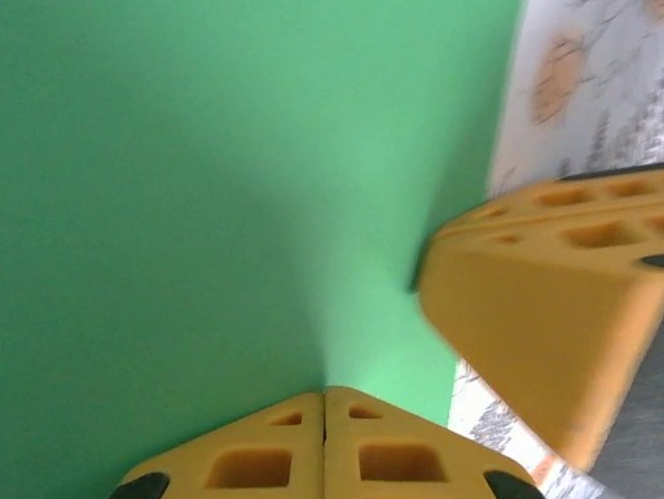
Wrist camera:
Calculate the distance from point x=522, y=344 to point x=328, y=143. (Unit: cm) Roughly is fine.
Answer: Around 4 cm, point to point.
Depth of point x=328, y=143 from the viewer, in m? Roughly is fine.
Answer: Point x=328, y=143 sits about 0.07 m away.
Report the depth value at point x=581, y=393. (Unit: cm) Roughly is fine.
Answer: Roughly 8 cm from the viewpoint.
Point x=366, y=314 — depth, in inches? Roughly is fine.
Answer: About 4 in from the camera.
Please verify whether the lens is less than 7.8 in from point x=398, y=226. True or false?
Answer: True.
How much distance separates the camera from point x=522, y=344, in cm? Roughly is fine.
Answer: Its depth is about 8 cm.
